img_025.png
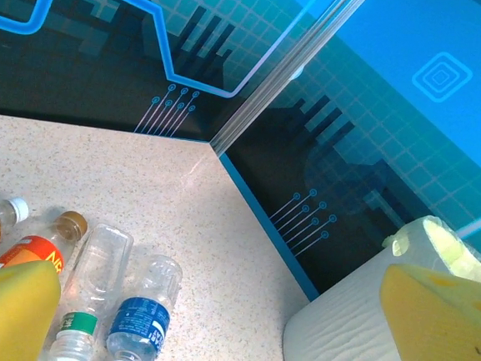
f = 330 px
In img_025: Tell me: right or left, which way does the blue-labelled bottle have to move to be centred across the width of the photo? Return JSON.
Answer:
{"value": "right"}
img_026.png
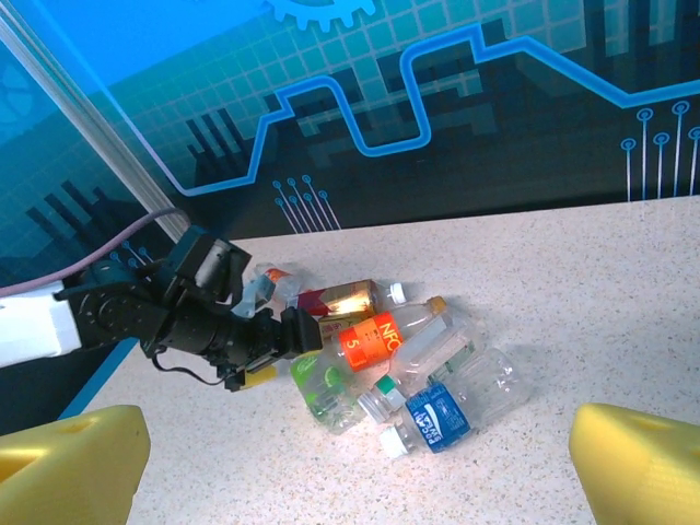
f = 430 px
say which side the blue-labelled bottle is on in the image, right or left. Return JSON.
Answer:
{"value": "right"}
